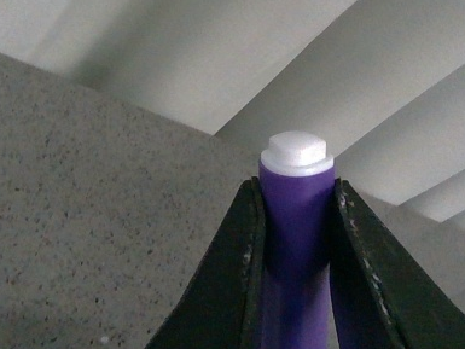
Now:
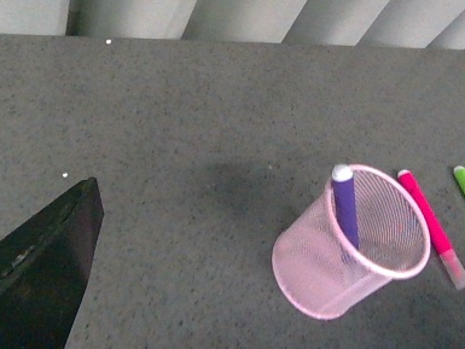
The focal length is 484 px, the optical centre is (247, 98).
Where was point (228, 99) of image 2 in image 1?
[88, 190]
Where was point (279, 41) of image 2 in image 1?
[211, 132]
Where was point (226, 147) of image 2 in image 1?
[34, 277]
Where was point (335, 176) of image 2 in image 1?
out of view
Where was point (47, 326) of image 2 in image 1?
on the gripper
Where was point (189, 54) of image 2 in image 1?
[58, 100]
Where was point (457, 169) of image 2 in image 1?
out of view
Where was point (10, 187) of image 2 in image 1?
out of view
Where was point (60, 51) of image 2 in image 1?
out of view
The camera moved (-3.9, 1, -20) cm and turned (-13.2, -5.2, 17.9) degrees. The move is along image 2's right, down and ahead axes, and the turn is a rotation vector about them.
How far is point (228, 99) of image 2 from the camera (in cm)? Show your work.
In image 1: (88, 190)
Lens distortion: small
Without the rotation = (88, 190) rotated by (13.2, 5.2, -17.9) degrees = (155, 114)
Disparity in x = 155 - 228 = -73 px
Pixels from centre = 155 - 247 = -92 px
Depth = (focal length × move right - pixels from centre × move ahead) / disparity = (484 × (-3.9) - (-92) × (-20)) / (-73) = (-1887.6 - 1840) / (-73) = -3727.6 / (-73) = 51.1 cm
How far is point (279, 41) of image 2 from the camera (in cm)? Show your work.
In image 1: (211, 132)
Lens distortion: small
Without the rotation = (211, 132) rotated by (13.2, 5.2, -17.9) degrees = (249, 24)
Disparity in x = 249 - 279 = -30 px
Pixels from centre = 249 - 247 = 2 px
Depth = (focal length × move right - pixels from centre × move ahead) / disparity = (484 × (-3.9) - 2 × (-20)) / (-30) = (-1887.6 - (-40)) / (-30) = -1847.6 / (-30) = 61.6 cm
